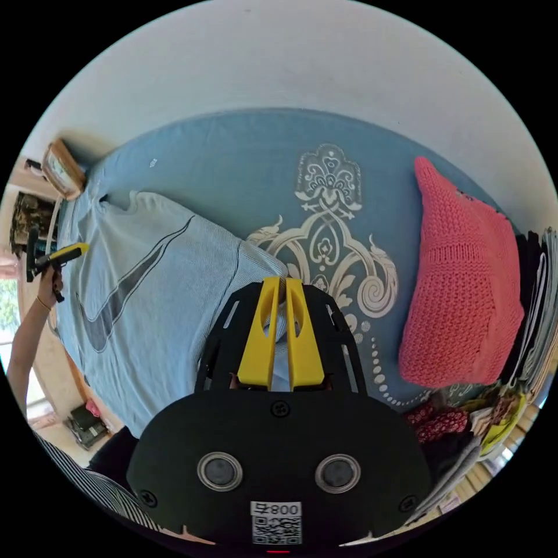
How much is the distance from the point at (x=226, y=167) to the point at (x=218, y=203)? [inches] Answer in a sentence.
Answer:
distance from the point at (x=226, y=167) to the point at (x=218, y=203) is roughly 3.1 in
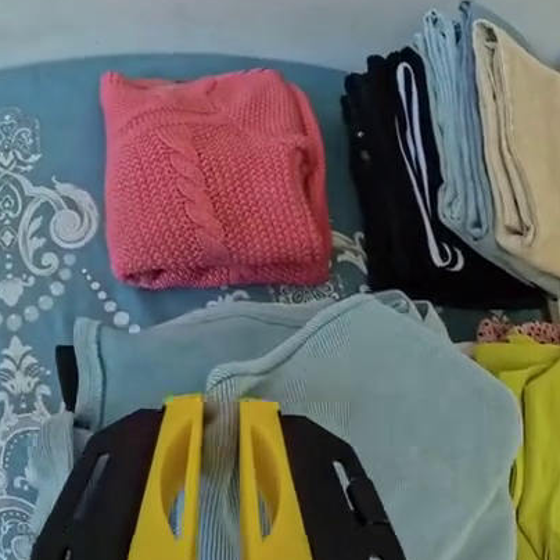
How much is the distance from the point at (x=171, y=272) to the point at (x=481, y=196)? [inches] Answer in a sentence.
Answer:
distance from the point at (x=171, y=272) to the point at (x=481, y=196) is roughly 15.4 in
